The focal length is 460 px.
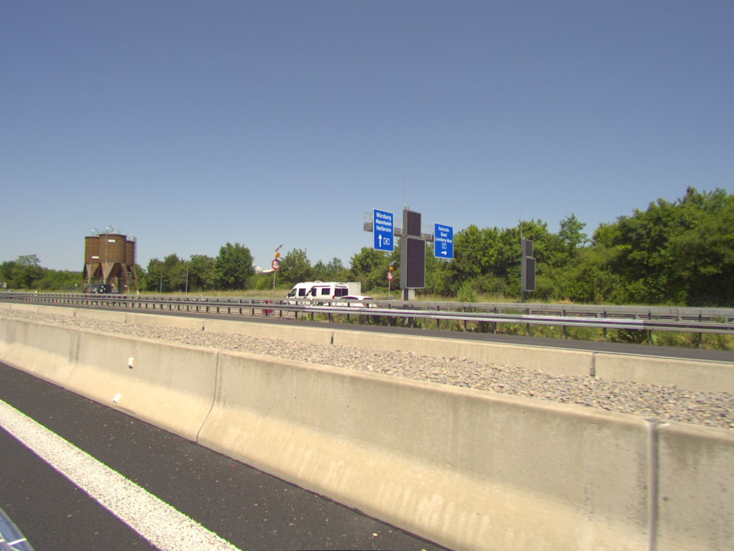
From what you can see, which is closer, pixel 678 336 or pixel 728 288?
pixel 678 336

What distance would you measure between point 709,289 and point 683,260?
3.18 meters

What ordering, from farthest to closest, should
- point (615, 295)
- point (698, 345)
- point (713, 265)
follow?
point (615, 295) → point (713, 265) → point (698, 345)

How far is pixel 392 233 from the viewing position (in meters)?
41.4

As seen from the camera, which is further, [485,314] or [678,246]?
[678,246]

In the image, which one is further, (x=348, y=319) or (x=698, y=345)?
(x=348, y=319)

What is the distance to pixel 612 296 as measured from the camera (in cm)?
4829

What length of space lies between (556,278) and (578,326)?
131ft

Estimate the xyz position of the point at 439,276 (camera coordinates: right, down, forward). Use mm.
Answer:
(11042, 119, 70914)

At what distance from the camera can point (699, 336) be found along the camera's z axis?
1665cm

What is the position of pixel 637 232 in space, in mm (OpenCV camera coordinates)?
(26559, -4106, 46489)

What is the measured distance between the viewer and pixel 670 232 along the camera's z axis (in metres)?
43.9

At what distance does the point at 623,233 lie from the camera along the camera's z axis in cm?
5559

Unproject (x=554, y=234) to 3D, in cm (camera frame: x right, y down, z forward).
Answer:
(2277, -479, 5708)

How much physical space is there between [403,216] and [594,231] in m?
46.0

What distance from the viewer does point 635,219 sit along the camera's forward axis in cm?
4901

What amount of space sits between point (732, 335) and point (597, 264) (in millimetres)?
36947

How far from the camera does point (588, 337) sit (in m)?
18.5

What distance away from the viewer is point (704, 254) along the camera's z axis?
40.9m

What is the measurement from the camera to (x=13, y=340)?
842 centimetres

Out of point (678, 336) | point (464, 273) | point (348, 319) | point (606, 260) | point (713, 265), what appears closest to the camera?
point (678, 336)

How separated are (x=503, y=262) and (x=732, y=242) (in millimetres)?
25455

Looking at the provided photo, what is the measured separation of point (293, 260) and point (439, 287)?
73.7 feet
